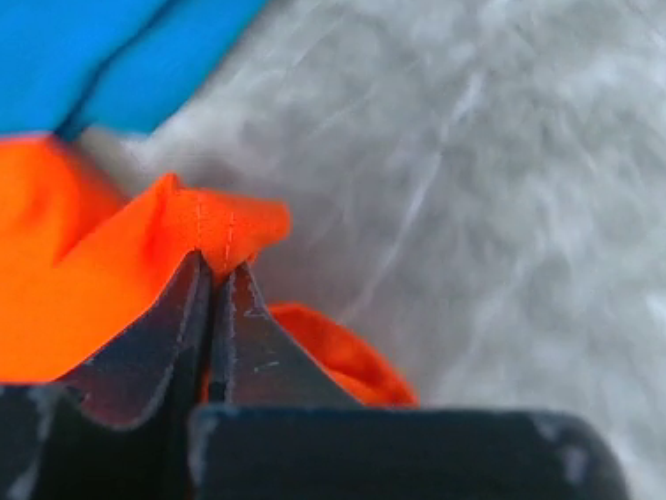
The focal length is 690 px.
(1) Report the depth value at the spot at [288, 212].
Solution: About 177 millimetres
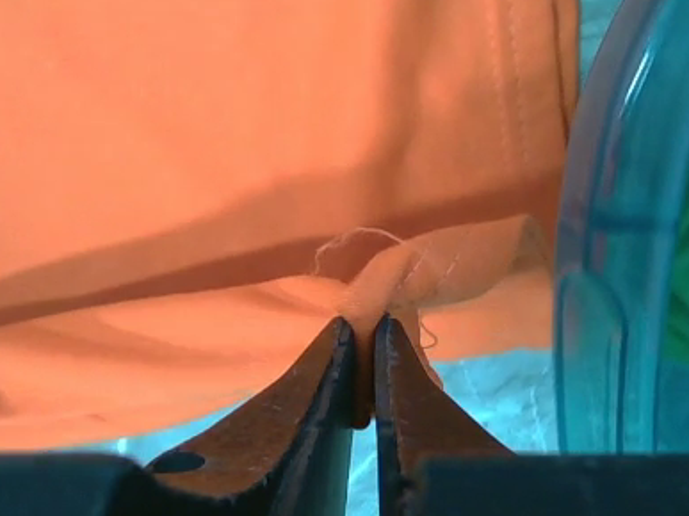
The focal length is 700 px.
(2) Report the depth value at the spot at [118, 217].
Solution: About 223 millimetres
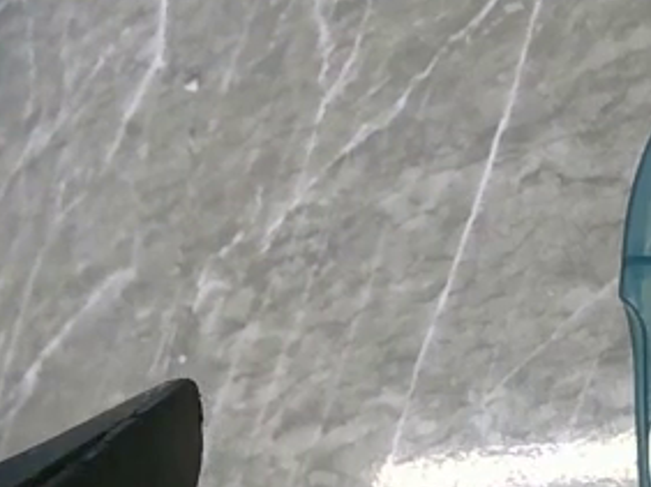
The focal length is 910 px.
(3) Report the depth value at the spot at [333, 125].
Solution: About 446 millimetres
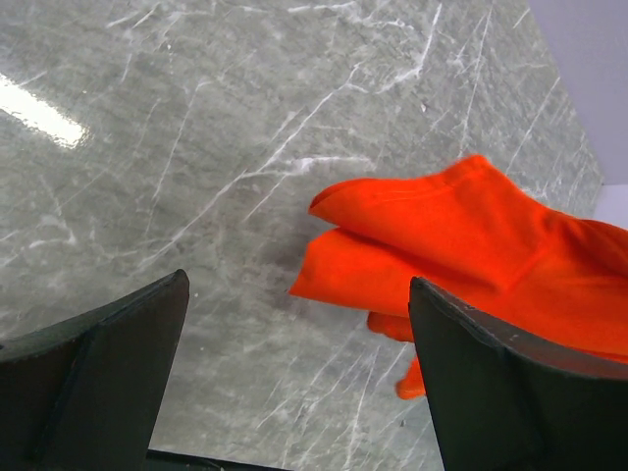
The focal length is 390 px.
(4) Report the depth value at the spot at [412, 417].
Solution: About 483 millimetres
